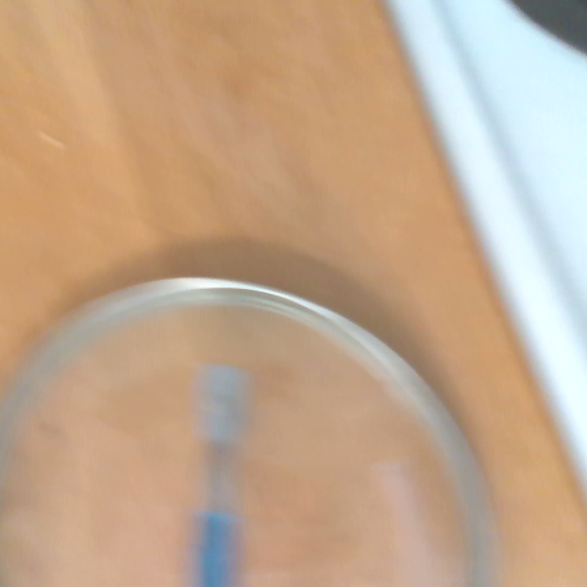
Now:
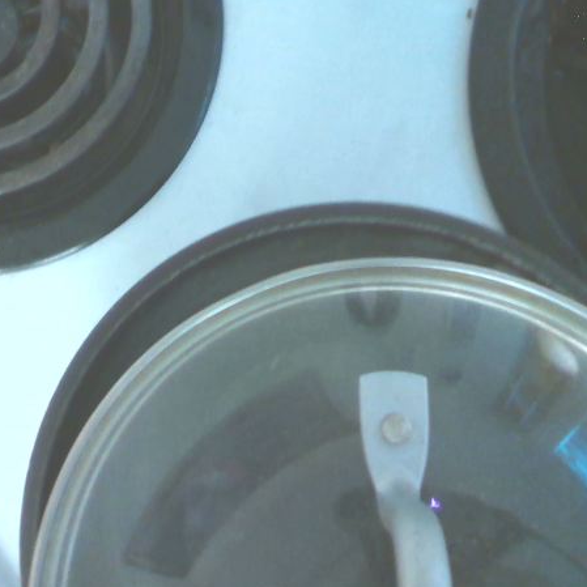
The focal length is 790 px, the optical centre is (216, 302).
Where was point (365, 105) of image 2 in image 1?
out of view
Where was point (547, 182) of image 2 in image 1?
out of view
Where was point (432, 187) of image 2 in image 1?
out of view
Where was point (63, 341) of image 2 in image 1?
out of view
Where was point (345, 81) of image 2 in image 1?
out of view
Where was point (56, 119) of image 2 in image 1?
out of view
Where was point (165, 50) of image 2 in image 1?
out of view
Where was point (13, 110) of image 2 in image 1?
out of view
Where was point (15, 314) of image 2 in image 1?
out of view
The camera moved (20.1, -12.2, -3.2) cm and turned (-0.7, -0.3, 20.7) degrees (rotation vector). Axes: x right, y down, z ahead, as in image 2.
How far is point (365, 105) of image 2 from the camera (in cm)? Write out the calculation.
Same point in image 1: out of view, so can't triangulate
Depth by eye ~ 29.6 cm
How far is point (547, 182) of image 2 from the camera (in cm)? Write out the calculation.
Same point in image 1: out of view, so can't triangulate
Depth by eye ~ 27.8 cm
